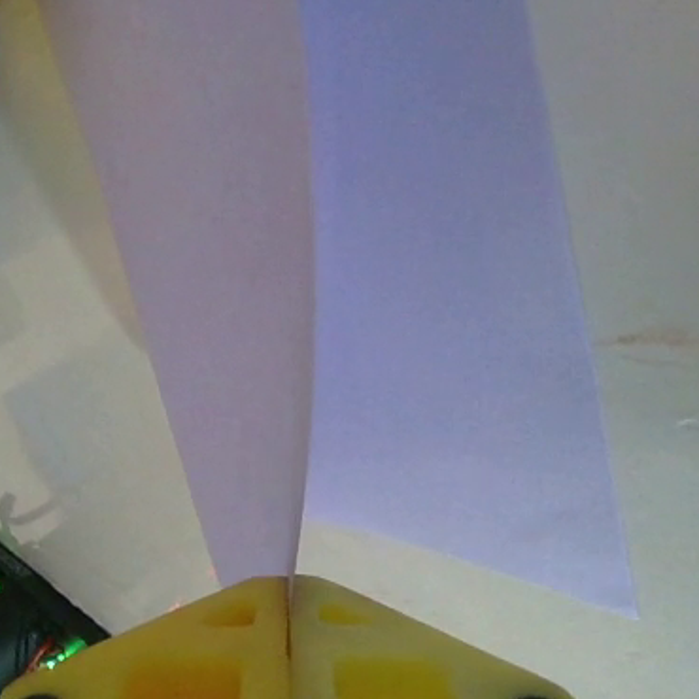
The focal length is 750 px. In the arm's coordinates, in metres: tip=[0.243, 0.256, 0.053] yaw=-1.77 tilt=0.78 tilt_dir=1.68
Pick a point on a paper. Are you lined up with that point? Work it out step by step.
Paper: at (433, 235)
Where the gripper would land if it went straight down: (470, 439)
Offset right in the image ≈ -0.012 m
Offset up in the image ≈ 0.032 m
Image right, in the arm's axes = (cos(yaw), sin(yaw)) = (cos(-1.77), sin(-1.77)) = (-0.198, -0.980)
Image up, in the arm's axes = (-sin(yaw), cos(yaw)) = (0.980, -0.198)
Move = offset right * image right + offset up * image up = -0.012 * (-0.198, -0.980) + 0.032 * (0.980, -0.198) = (0.034, 0.005) m
Goal = tip + move = (0.243, 0.256) + (0.034, 0.005) = (0.277, 0.261) m
Distance to move = sqrt(0.034^2 + 0.005^2) = 0.034 m
Lined up (within 0.02 m)? 0.034 >= 0.02, so no
